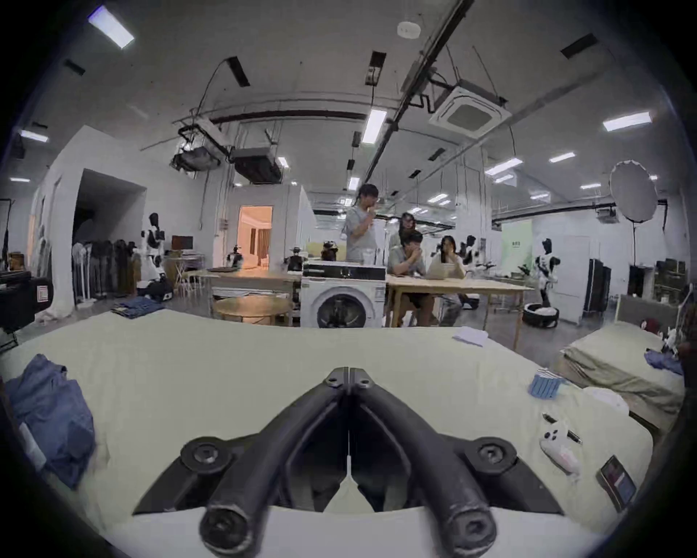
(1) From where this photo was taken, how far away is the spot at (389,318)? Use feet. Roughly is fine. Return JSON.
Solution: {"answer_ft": 5}
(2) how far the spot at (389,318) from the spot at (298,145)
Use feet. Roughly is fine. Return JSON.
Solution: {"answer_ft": 25}
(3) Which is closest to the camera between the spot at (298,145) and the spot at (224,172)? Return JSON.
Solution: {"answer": "spot at (224,172)"}
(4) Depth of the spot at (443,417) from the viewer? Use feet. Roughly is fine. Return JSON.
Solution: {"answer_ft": 1}
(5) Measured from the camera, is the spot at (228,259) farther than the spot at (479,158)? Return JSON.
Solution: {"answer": false}
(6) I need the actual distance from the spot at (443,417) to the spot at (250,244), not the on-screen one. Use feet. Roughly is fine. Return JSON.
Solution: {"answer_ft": 23}
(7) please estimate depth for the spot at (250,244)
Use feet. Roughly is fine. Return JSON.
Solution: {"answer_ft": 21}
